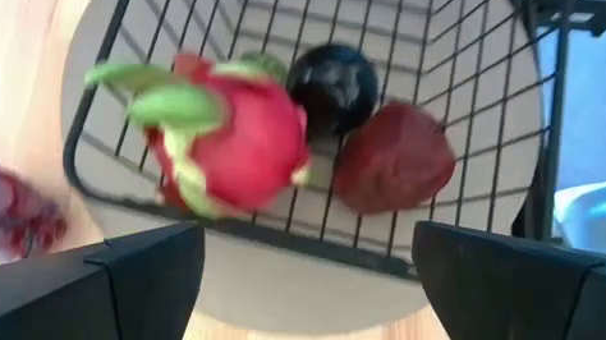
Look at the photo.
[INFO] the spot at pixel 353,315 vs the spot at pixel 537,260 nearer camera: The spot at pixel 537,260
[INFO] est. distance the glossy round black fruit at 331,82 to the dull dark red fruit at 395,160: 6.9 cm
[INFO] the spot at pixel 206,278 z distance from camera: 28.7 cm
[INFO] the dull dark red fruit at 395,160 range from camera: 25.9 cm
[INFO] the spot at pixel 54,24 depth estimate: 33.2 cm
